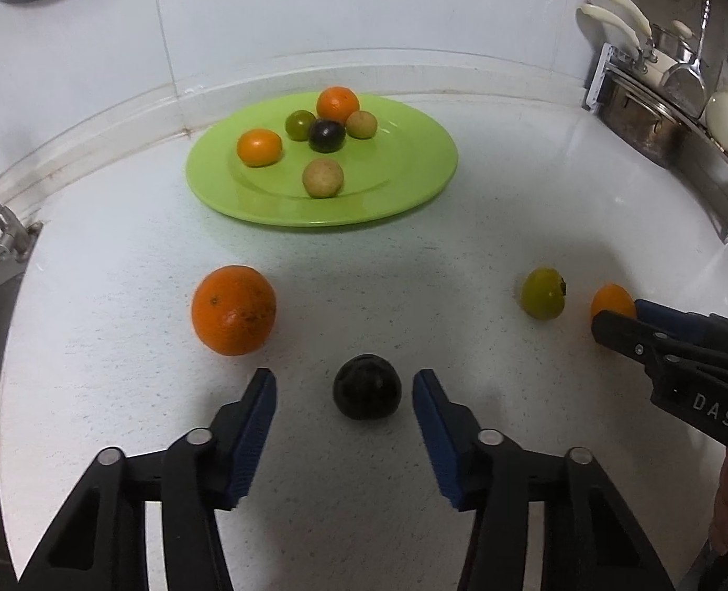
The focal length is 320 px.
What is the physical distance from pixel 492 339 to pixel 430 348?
3.5cm

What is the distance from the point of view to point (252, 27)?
230 mm

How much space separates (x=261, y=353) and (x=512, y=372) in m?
0.124

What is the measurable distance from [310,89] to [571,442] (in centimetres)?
39.0

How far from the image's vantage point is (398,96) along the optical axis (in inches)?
13.58

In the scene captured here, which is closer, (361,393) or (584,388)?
(361,393)

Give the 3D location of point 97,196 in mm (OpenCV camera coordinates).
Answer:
(-256, -96, 220)

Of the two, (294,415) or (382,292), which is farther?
(382,292)

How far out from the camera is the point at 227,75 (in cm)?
26.3

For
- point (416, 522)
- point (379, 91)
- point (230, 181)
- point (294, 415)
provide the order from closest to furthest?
point (416, 522), point (294, 415), point (230, 181), point (379, 91)

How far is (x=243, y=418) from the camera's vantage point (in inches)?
3.17

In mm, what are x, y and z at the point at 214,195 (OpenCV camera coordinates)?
(-97, -65, 186)

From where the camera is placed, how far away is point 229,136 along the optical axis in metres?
0.242

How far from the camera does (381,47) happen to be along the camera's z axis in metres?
0.302

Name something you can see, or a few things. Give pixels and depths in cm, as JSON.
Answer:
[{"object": "yellow-orange fruit", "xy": [610, 301], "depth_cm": 14.5}, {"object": "green plate", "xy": [401, 191], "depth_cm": 20.0}, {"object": "large orange", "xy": [233, 309], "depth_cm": 12.4}, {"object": "dark round fruit", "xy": [367, 387], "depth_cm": 11.8}, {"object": "green tomato-like fruit", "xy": [542, 293], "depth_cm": 15.1}]

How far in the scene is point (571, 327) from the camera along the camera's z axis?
0.538ft

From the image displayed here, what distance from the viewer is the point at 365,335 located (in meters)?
0.155

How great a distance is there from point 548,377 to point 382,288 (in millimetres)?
102
